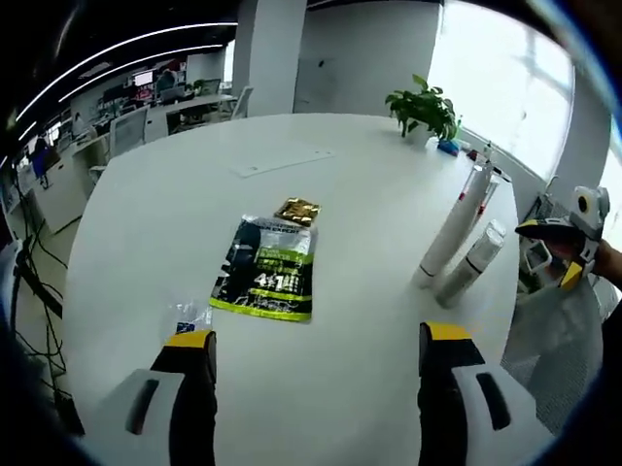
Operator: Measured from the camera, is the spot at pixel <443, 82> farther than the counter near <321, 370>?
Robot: Yep
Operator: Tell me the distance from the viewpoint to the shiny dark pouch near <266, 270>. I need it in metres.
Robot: 0.244m or so.
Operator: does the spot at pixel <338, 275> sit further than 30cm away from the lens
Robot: Nope
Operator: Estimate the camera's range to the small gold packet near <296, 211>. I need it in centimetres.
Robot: Somewhere near 34.0cm.
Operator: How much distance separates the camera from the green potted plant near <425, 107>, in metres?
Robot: I'd say 0.707m.
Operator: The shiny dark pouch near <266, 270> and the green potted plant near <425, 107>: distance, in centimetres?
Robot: Roughly 95.3cm in a straight line.
